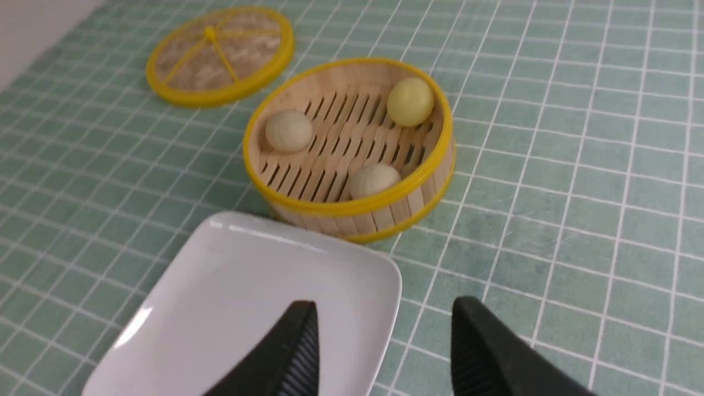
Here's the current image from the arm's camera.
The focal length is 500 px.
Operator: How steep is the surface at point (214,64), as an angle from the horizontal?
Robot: 8 deg
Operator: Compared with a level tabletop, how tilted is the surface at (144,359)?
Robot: 13 deg
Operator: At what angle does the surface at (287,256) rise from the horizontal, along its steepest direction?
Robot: 15 deg
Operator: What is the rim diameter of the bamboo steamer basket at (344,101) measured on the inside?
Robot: 22cm
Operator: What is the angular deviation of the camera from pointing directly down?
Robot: 40 deg
